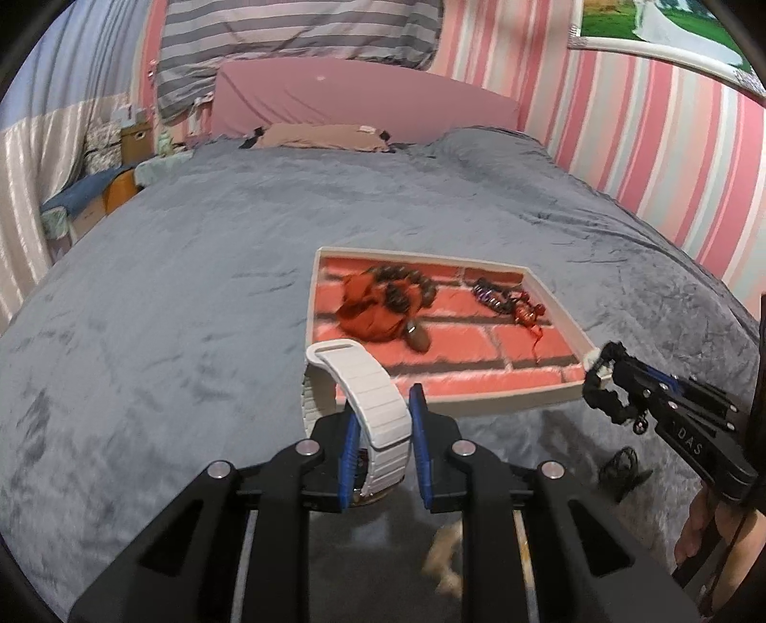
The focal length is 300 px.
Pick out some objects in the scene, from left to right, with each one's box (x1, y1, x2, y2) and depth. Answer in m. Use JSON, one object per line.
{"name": "pink headboard", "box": [212, 58, 518, 143], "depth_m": 1.474}
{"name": "beige pillow", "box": [255, 123, 389, 152], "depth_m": 1.408}
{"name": "brick-patterned tray", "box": [306, 247, 595, 416], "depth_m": 0.303}

